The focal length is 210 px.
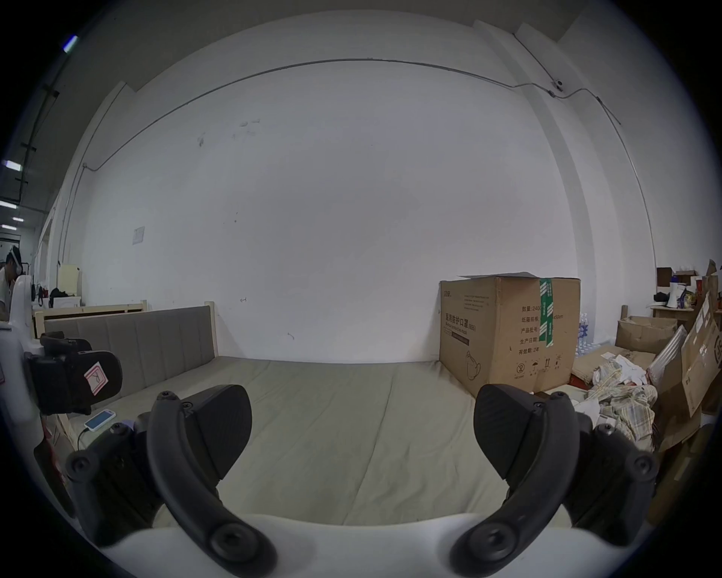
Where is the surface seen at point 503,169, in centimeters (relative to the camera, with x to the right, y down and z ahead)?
(108.7, -91.8, 122.5)

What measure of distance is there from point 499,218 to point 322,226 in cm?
120.5

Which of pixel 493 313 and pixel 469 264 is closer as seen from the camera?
pixel 493 313

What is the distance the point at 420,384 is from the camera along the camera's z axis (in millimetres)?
905

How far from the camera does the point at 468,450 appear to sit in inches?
16.89

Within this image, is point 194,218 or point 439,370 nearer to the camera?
point 439,370

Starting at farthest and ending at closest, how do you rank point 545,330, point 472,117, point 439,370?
point 472,117 > point 439,370 > point 545,330

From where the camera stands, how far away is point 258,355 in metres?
1.262

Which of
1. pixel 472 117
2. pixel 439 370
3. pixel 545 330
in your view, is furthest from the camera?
pixel 472 117

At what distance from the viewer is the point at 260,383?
2.895ft

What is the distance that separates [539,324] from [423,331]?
705 millimetres

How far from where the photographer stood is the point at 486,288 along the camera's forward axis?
2.384 feet

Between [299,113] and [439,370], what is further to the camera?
[299,113]

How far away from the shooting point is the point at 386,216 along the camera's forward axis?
4.111ft

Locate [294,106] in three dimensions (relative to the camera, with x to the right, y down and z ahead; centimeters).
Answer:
(-54.6, -149.5, 127.1)

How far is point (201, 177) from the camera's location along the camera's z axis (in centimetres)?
128.0

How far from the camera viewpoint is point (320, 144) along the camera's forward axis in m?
1.261

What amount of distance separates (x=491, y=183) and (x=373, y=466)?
67.71 inches

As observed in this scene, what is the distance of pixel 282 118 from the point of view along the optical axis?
50.03 inches

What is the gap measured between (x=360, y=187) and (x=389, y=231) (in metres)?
0.345

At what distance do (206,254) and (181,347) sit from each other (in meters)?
0.701

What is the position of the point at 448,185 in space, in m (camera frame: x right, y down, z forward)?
(0.586, -0.694, 1.241)

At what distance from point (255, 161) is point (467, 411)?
6.297ft
